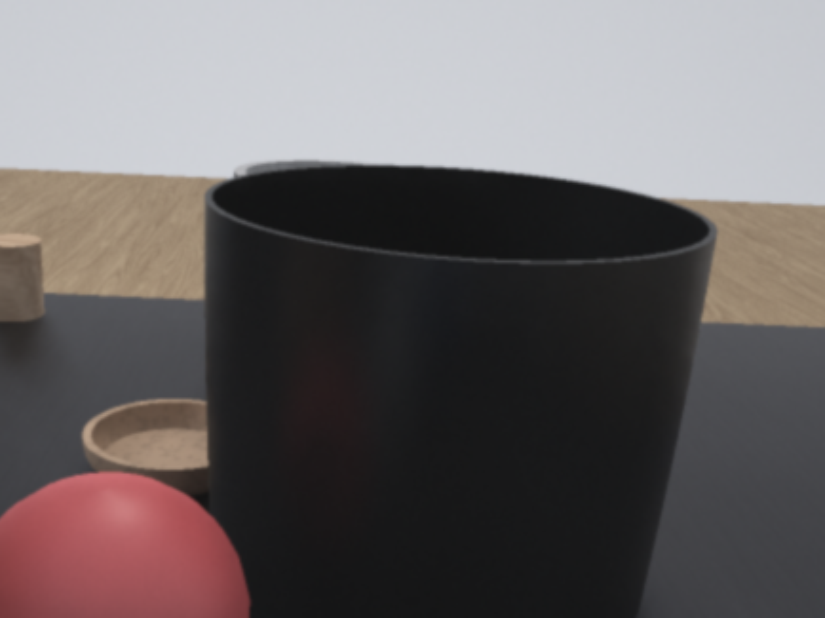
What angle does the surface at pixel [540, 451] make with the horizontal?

approx. 89°

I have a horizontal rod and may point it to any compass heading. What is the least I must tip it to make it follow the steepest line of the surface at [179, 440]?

approx. 0°

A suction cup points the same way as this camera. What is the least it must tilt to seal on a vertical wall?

approx. 16°

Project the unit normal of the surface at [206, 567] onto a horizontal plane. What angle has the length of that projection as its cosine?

approx. 40°

